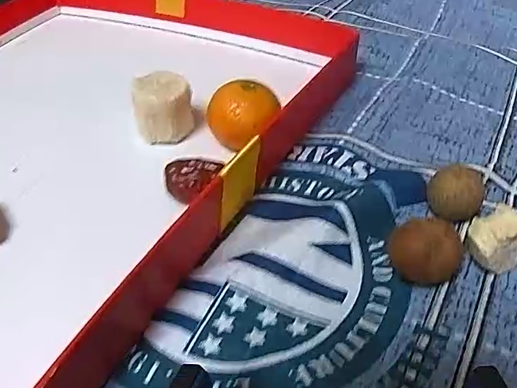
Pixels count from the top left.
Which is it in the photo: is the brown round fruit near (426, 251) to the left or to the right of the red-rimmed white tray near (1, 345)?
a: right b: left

a

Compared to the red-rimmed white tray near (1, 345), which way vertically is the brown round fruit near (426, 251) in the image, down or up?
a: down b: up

b

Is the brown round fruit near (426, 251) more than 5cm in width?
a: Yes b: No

b

